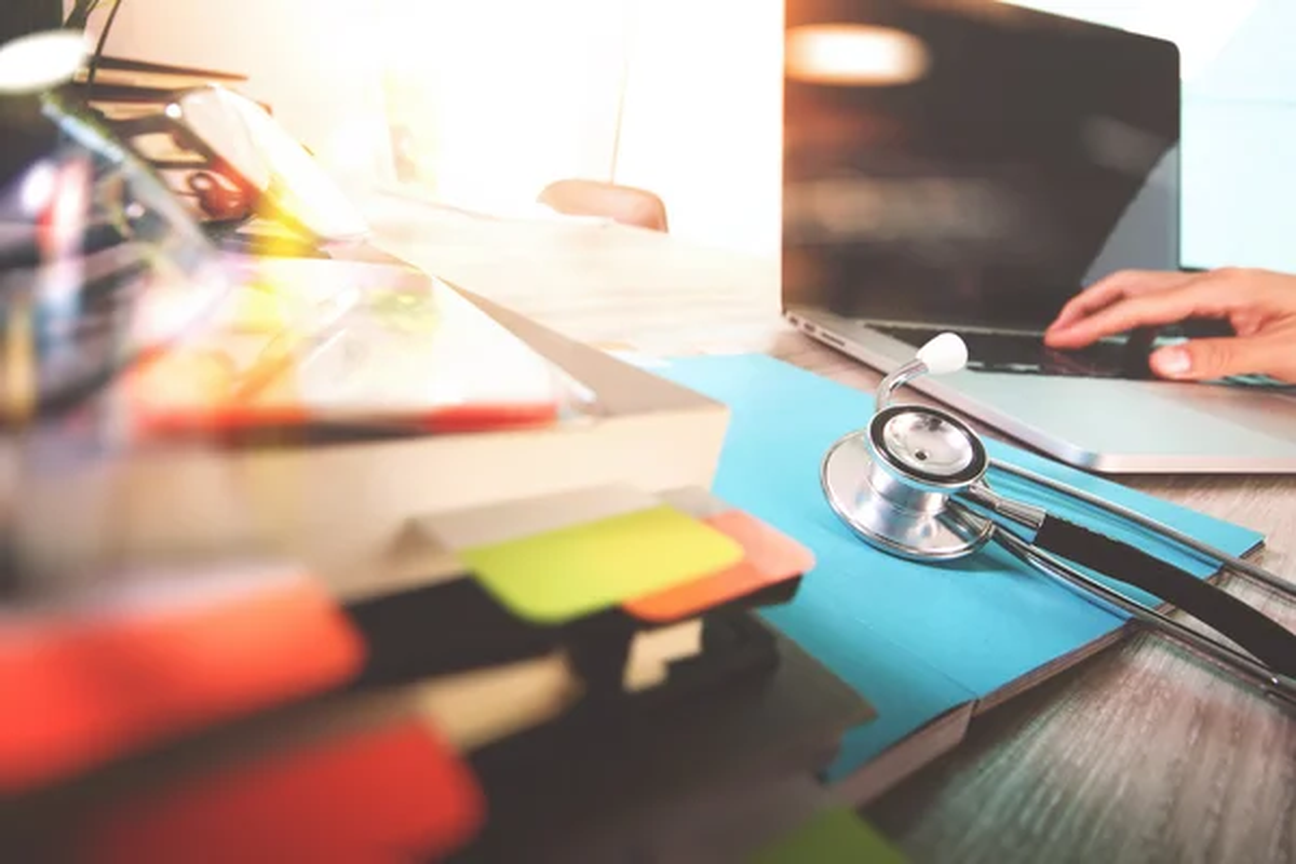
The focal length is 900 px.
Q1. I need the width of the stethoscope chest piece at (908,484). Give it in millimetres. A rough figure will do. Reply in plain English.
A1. About 41 mm across.

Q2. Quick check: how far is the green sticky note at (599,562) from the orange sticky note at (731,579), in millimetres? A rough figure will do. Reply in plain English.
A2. Approximately 22 mm.

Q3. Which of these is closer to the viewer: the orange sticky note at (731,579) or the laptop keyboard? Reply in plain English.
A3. The nearer one is the orange sticky note.

